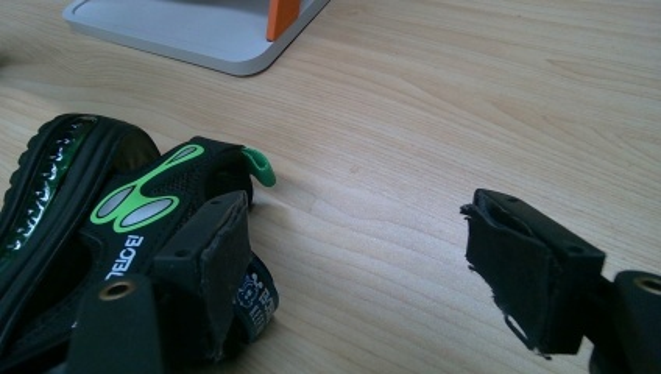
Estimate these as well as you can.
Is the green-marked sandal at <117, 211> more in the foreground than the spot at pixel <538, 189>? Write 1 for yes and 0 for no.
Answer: 1
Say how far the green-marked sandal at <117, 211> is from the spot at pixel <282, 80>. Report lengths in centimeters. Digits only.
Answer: 16.6
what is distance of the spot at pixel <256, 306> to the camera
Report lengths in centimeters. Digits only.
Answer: 12.8
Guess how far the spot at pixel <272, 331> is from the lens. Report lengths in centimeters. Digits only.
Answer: 15.9
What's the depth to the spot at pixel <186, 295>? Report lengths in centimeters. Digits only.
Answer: 6.6
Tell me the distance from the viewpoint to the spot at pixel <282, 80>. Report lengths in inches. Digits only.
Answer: 10.1
